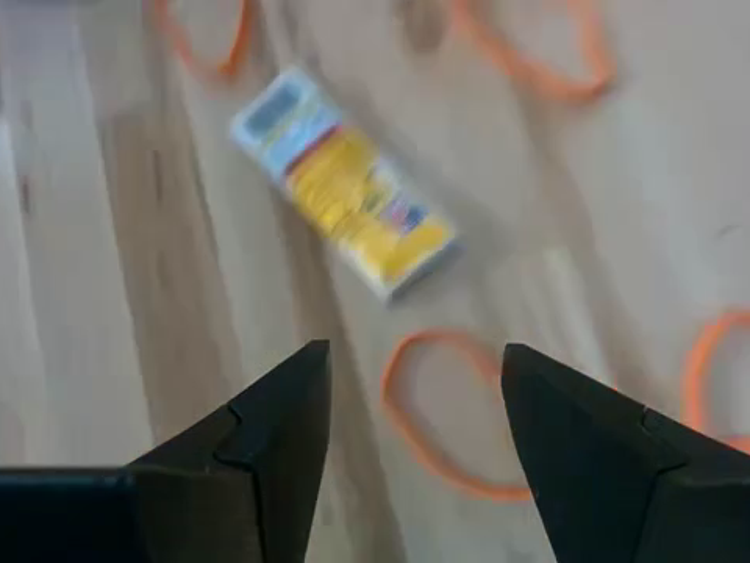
Query: How far ahead, along the approach direction, is the yellow pack from the gripper fingers?
a) 10 cm b) 6 cm c) 2 cm d) 3 cm
Result: a
Query: How far do I need to slide sideways to line up with the barcode label at pixel (282,100)?
a) right 5 cm b) left 5 cm
Result: b
Query: In the direction the fingers point, how far is the barcode label at pixel (282,100) ahead of the jaws?
a) 95 cm b) 47 cm c) 12 cm d) 24 cm
Result: c
Query: Sideways, where's the yellow pack compared to the fingertips?
a) right 2 cm b) left 2 cm
Result: b
Query: To aim straight at the barcode label at pixel (282,100), how far up or down in the gripper's own frame should the gripper travel?
a) down 6 cm b) up 6 cm
Result: b
